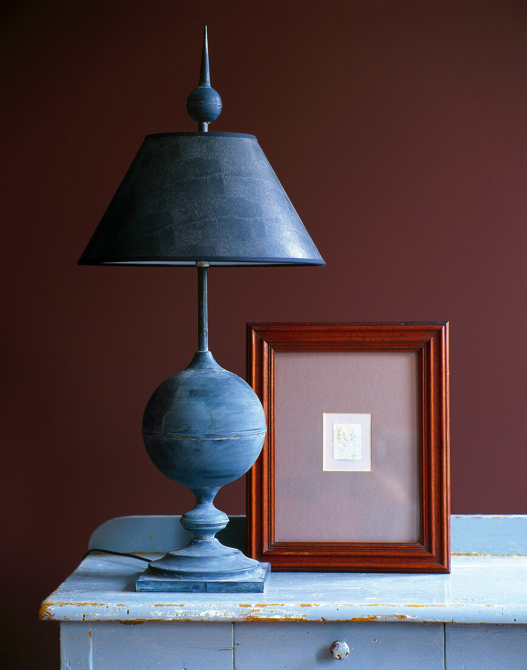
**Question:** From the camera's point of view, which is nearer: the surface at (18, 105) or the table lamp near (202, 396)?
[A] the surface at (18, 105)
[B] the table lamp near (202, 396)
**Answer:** [B]

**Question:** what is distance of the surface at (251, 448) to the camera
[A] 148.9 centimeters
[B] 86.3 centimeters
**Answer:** [A]

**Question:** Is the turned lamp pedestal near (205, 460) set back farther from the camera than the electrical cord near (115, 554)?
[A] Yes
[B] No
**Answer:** [B]

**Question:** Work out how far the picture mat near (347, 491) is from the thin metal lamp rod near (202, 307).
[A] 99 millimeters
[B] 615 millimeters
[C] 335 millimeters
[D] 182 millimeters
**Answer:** [C]

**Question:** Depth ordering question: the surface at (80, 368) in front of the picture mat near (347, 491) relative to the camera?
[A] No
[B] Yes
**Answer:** [A]

